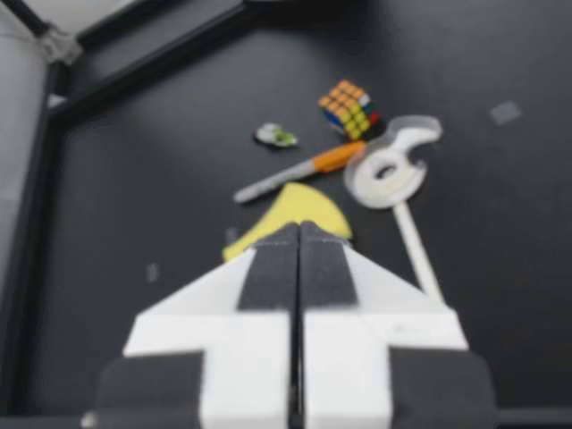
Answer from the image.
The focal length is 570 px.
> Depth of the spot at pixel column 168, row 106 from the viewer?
It's about 71.5cm away.
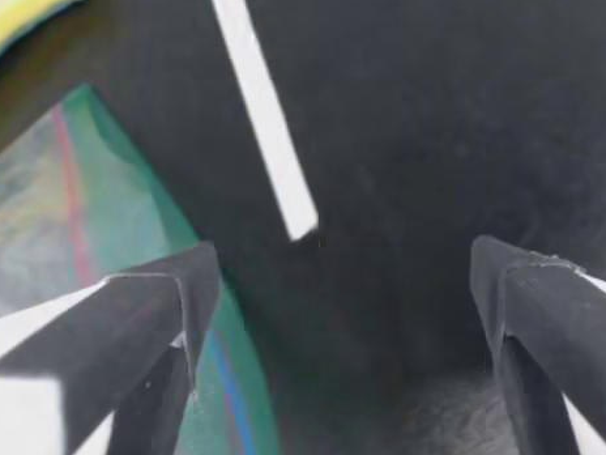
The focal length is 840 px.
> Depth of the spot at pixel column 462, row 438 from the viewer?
It's about 22.6cm away.
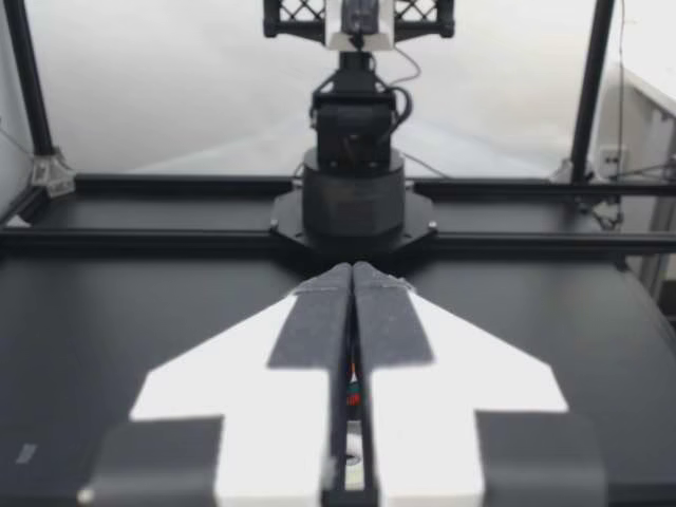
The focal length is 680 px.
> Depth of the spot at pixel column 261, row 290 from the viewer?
It's about 73.0cm away.
